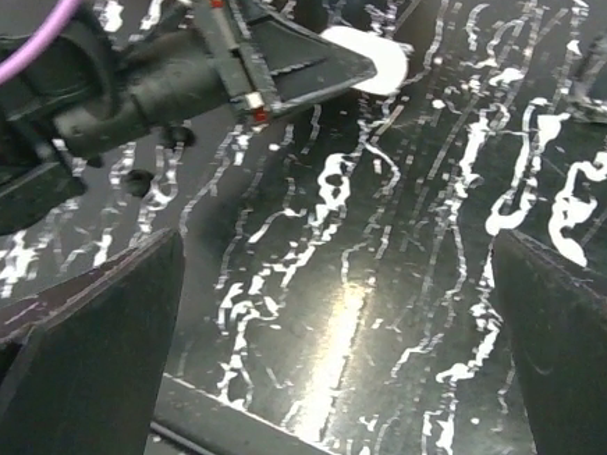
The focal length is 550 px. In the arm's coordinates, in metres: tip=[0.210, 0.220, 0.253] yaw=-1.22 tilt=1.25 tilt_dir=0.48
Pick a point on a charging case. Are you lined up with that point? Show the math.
Charging case: at (389, 73)
Where the gripper would land if lowered straight down: (476, 318)
Offset right in the picture ~ -0.038 m
Offset up in the picture ~ 0.165 m
Picture right, in the arm's axes = (cos(yaw), sin(yaw)) = (cos(-1.22), sin(-1.22)) = (0.344, -0.939)
Picture up, in the arm's axes = (-sin(yaw), cos(yaw)) = (0.939, 0.344)
Move = offset right * picture right + offset up * picture up = -0.038 * (0.344, -0.939) + 0.165 * (0.939, 0.344) = (0.142, 0.092) m
Goal = tip + move = (0.210, 0.220) + (0.142, 0.092) = (0.352, 0.312) m
Distance to move = sqrt(0.142**2 + 0.092**2) = 0.169 m
Lined up (within 0.02 m)? 0.169 >= 0.02, so no
